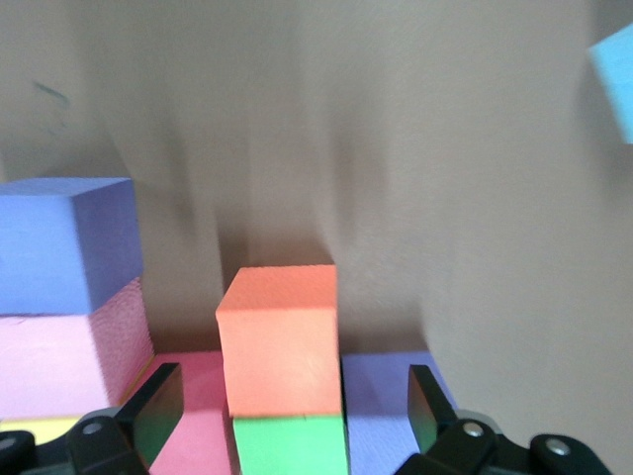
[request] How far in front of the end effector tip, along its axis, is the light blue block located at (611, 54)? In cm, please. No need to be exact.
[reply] Approximately 5 centimetres
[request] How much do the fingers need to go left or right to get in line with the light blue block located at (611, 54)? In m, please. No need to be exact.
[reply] 0.16 metres to the right
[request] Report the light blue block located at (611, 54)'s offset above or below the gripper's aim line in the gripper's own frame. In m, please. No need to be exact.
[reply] 0.16 metres up
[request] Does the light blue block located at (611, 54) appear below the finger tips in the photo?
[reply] No
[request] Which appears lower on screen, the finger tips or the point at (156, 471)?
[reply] The point at (156, 471)
